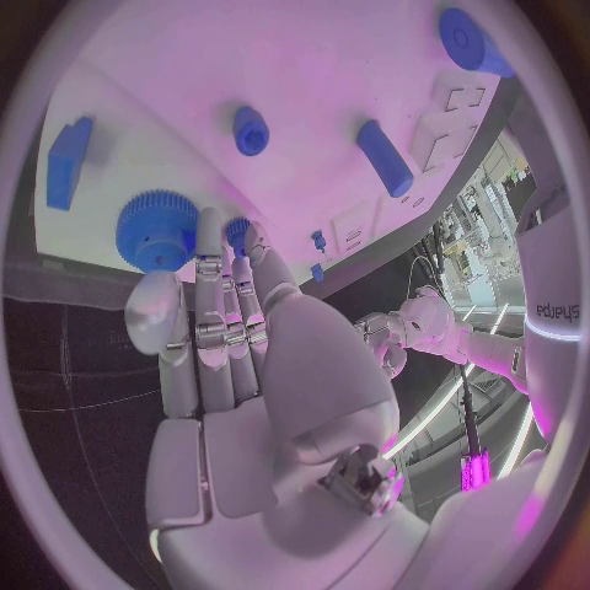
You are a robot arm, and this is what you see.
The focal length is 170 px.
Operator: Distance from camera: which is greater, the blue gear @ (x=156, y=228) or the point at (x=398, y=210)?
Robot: The point at (x=398, y=210)
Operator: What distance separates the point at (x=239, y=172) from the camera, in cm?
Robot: 7.4 cm
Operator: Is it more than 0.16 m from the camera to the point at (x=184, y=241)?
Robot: Nope
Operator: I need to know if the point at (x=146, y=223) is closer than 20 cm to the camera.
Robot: Yep
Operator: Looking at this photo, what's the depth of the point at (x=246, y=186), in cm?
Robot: 8.5 cm
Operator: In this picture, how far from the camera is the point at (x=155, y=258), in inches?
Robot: 3.3 in
